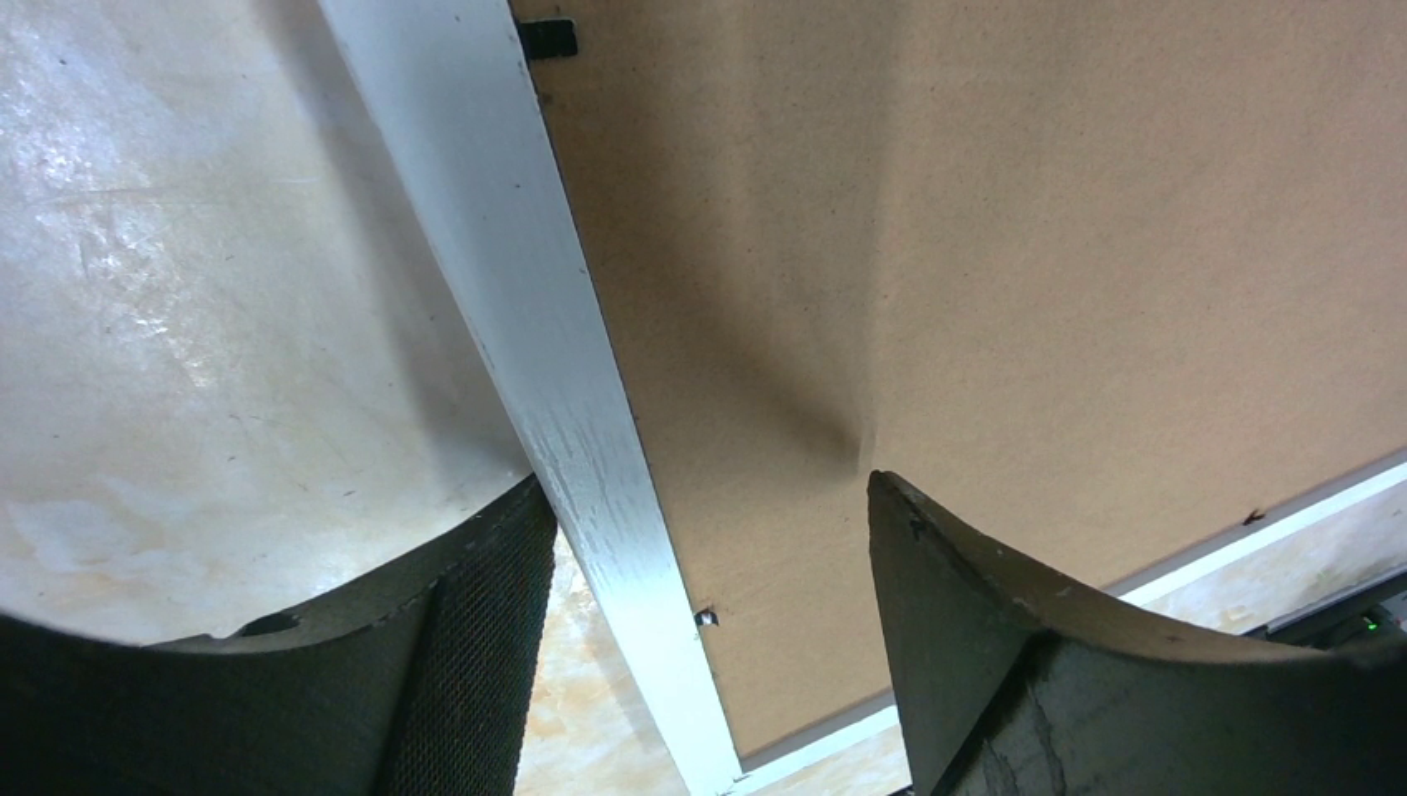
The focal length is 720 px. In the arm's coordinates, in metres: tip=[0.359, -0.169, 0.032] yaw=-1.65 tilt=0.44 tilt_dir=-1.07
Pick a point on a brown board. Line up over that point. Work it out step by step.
Brown board: at (994, 236)
Going straight down, the gripper lands at: (715, 490)
Gap right in the image ≈ 0.053 m
Gap up in the image ≈ 0.050 m
Image right, in the arm's axes = (cos(yaw), sin(yaw)) = (cos(-1.65), sin(-1.65)) = (-0.079, -0.997)
Image up, in the arm's axes = (-sin(yaw), cos(yaw)) = (0.997, -0.079)
Move = gap right × image right + gap up × image up = 0.053 × (-0.079, -0.997) + 0.050 × (0.997, -0.079) = (0.046, -0.057) m
Goal = tip + move = (0.359, -0.169) + (0.046, -0.057) = (0.405, -0.226) m
Distance to move = √(0.046² + (-0.057)²) = 0.073 m
Already lined up (within 0.02 m)? 0.073 ≥ 0.02, so no
